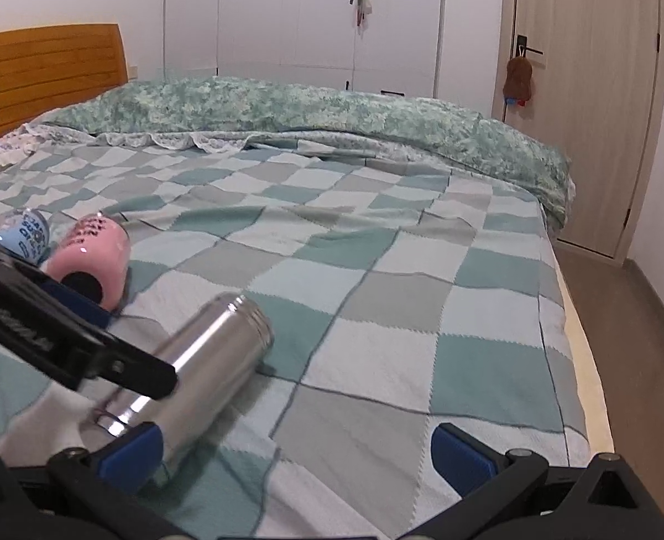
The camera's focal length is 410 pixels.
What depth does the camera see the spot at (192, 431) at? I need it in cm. The range from the camera to the spot at (192, 431) is 21.6 centimeters.
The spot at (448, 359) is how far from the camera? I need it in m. The spot at (448, 359) appears at a camera distance of 0.325 meters.
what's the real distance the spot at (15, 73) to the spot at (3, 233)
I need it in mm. The 3D distance between the spot at (15, 73) and the spot at (3, 233) comes to 1640 millimeters.
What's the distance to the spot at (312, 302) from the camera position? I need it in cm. From the lens, the spot at (312, 302) is about 40.8 centimeters away.
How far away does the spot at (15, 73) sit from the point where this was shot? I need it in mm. Along the camera's viewing axis, the spot at (15, 73) is 1302 millimeters out.
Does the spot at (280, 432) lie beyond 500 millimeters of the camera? No
